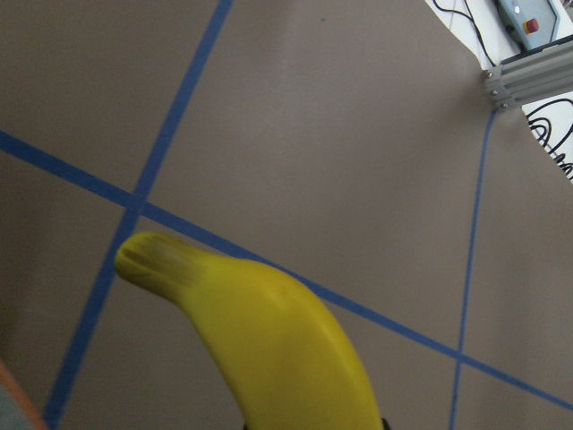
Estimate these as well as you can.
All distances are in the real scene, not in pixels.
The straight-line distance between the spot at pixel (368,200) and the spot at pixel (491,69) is 33 cm.
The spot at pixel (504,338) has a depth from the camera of 56 cm.
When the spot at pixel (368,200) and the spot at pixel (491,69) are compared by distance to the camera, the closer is the spot at pixel (368,200).
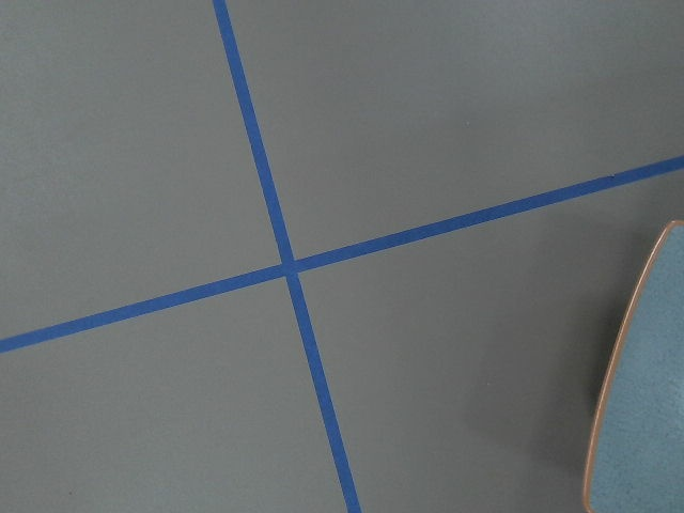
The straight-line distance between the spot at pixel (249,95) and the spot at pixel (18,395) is 30 cm.
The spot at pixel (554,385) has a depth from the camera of 39 cm.
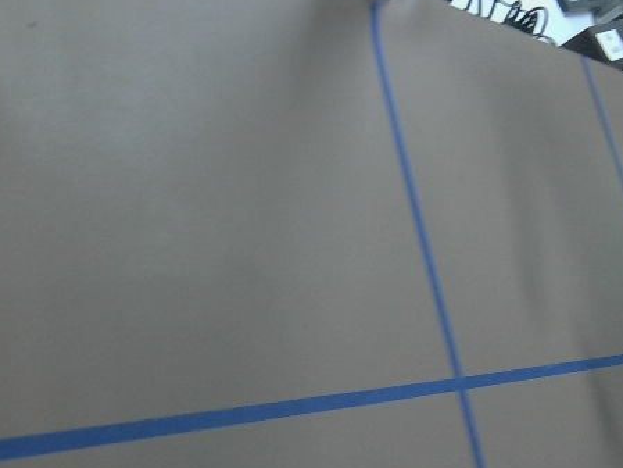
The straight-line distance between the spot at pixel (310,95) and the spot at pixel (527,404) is 32 cm.
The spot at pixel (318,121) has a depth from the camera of 52 cm.
